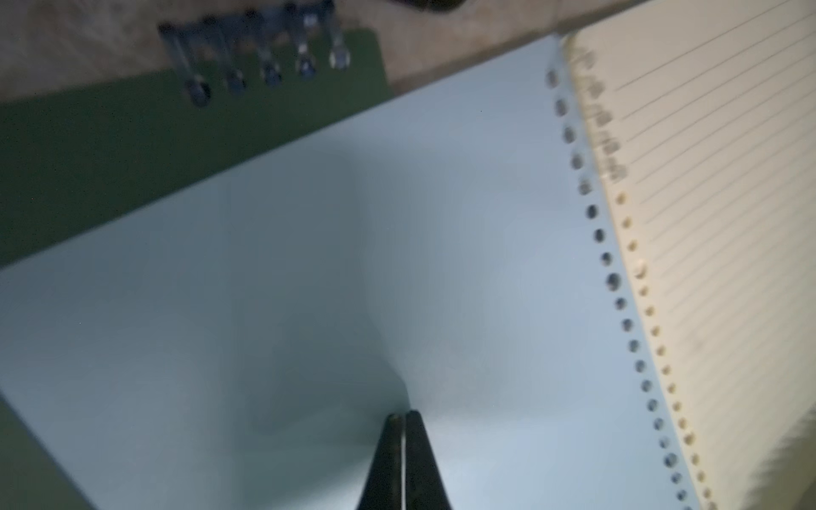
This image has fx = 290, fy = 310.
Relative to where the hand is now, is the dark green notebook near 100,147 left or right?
left
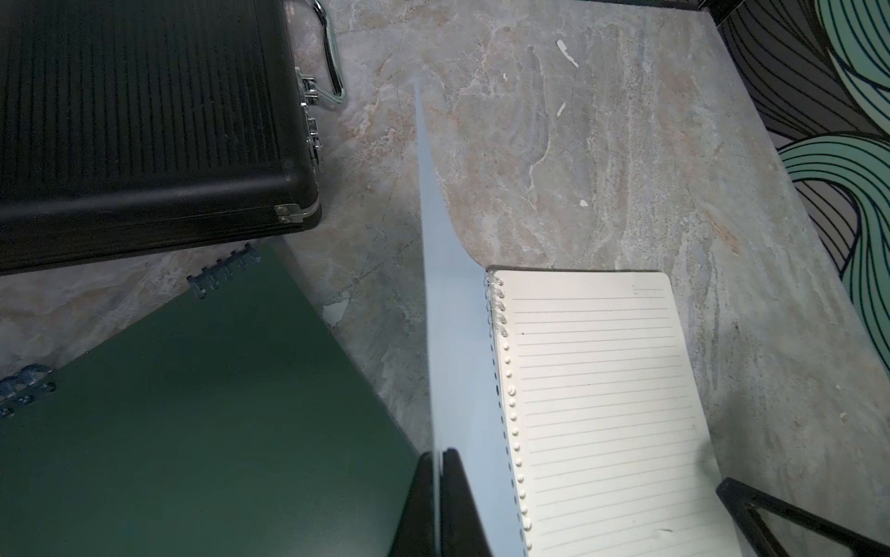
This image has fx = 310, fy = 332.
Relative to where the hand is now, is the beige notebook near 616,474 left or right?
right
